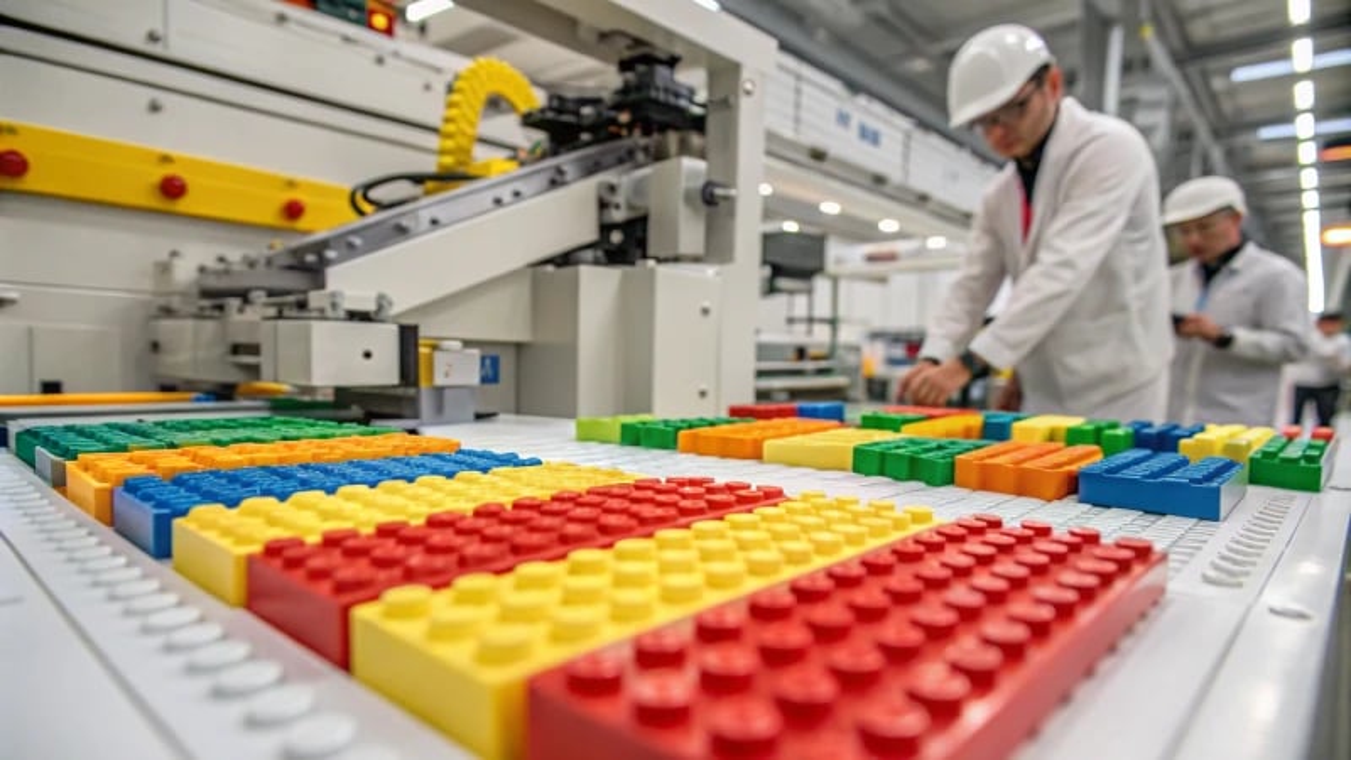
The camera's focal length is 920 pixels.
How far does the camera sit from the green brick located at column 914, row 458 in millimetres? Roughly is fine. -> 650 millimeters.
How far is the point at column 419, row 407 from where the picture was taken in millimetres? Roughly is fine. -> 908 millimeters.
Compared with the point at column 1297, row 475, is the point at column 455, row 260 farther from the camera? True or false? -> True.
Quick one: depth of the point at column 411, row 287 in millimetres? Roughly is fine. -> 910 millimeters.
